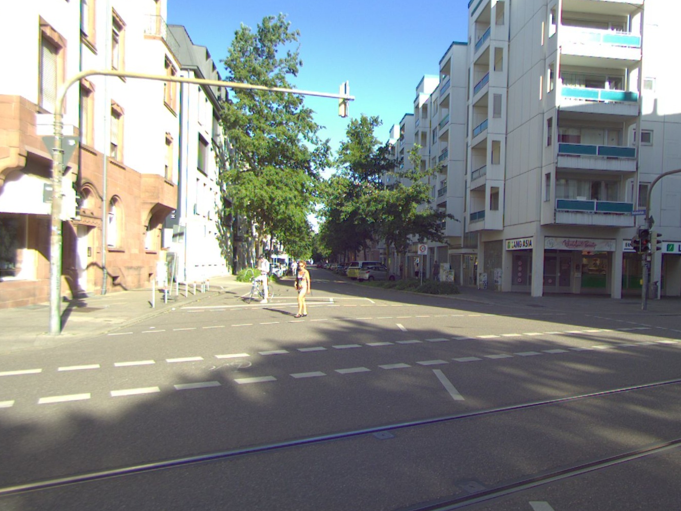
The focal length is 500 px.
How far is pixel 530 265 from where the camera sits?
87.0 ft

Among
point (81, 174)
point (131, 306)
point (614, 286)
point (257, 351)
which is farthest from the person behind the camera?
point (614, 286)

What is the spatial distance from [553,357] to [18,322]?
1091cm

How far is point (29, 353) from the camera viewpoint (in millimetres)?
8160

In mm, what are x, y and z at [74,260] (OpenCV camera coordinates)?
(-9607, 174, 18760)

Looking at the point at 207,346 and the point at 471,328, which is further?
the point at 471,328

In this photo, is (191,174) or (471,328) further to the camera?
(191,174)

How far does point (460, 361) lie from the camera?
748cm

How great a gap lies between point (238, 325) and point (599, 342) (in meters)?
7.59

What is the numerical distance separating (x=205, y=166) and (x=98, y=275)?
20.2 metres

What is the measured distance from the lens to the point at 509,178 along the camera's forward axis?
29809 mm

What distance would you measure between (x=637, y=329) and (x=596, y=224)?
55.6ft

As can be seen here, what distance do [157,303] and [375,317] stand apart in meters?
7.81

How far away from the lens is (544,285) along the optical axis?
31.1 meters

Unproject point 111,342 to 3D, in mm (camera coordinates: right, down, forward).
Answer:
(-3995, 1473, 9015)

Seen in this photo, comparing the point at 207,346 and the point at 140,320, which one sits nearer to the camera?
the point at 207,346

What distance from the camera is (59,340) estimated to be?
9.60 m

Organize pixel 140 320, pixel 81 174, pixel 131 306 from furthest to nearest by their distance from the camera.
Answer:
1. pixel 81 174
2. pixel 131 306
3. pixel 140 320

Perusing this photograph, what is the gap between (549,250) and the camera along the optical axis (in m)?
31.1

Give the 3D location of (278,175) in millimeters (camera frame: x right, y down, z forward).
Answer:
(-4855, -6092, 40438)

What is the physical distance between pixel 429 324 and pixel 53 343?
7466mm

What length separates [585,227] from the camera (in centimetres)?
2673

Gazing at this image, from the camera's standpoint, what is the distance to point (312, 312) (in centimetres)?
1419
